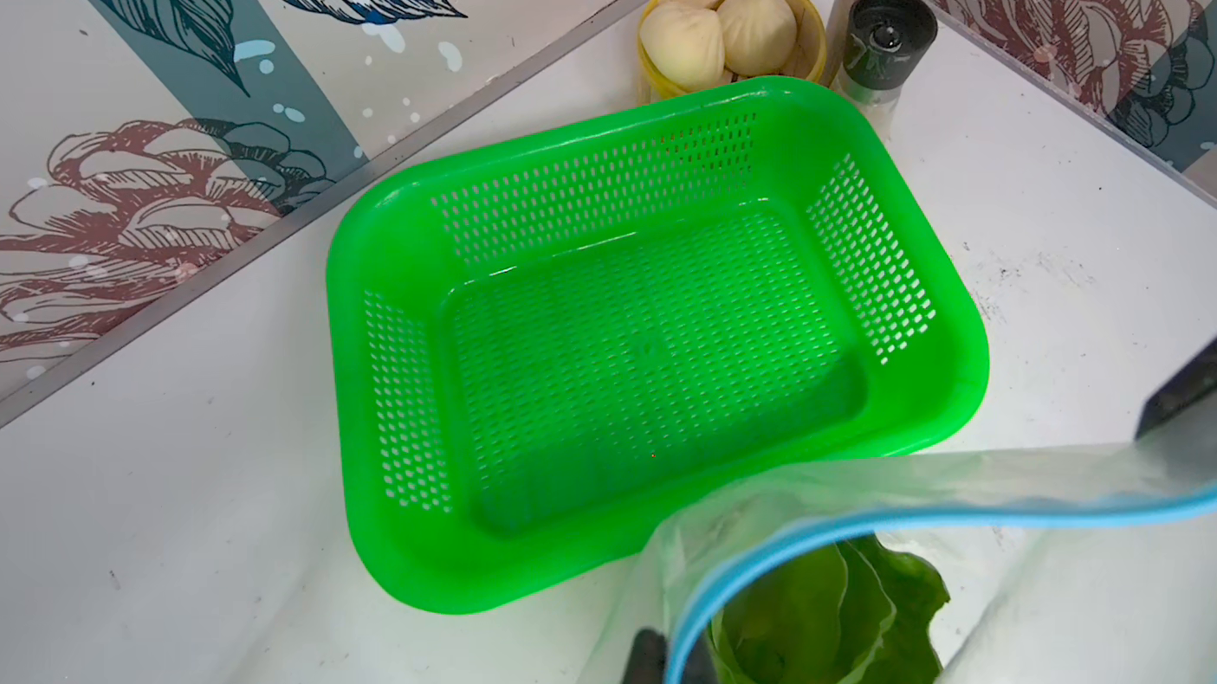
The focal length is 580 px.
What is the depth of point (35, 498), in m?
0.401
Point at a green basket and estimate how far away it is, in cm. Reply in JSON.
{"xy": [648, 303], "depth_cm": 46.1}
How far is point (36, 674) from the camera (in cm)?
35.8
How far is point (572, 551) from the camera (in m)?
0.302
